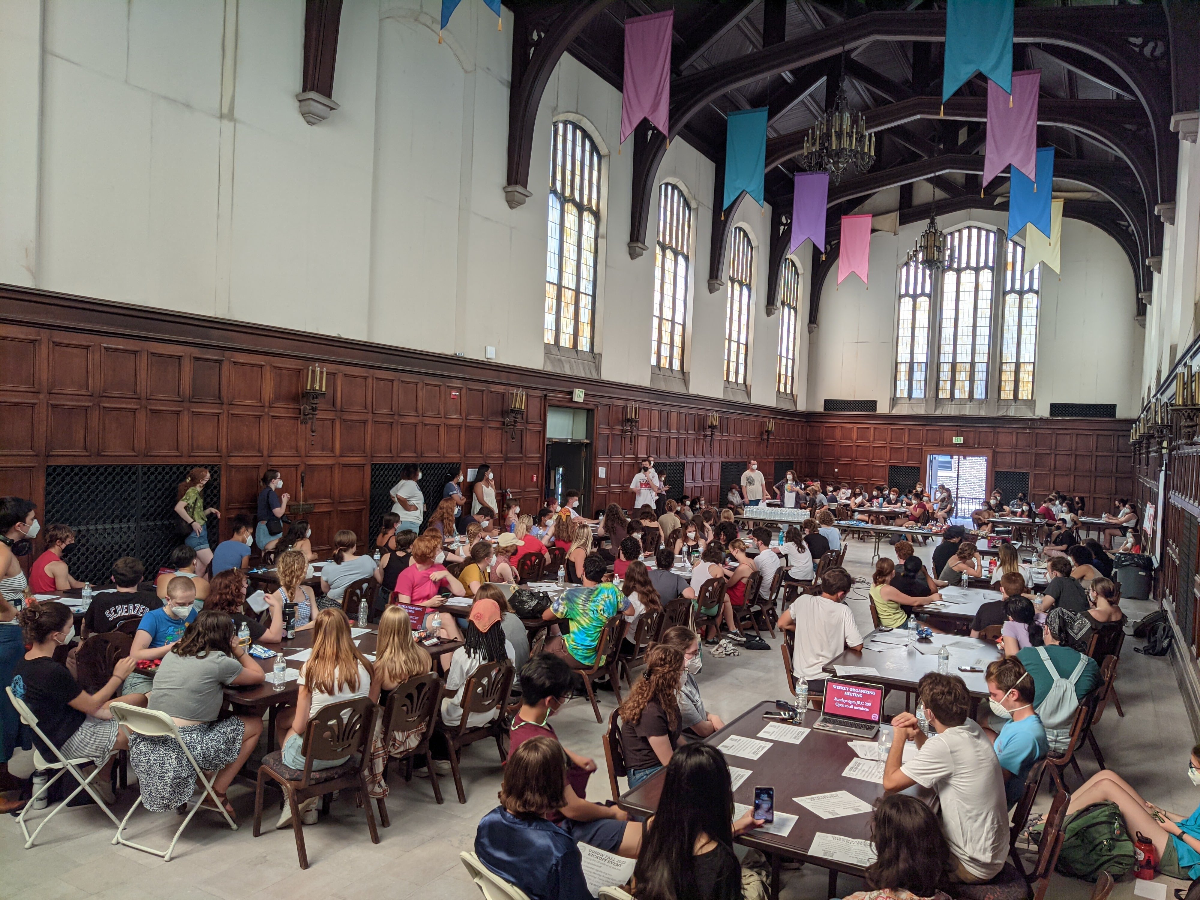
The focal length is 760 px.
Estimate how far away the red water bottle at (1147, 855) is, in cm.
405.9
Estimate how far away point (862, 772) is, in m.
3.73
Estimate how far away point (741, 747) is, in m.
3.98
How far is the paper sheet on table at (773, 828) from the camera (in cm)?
318.1
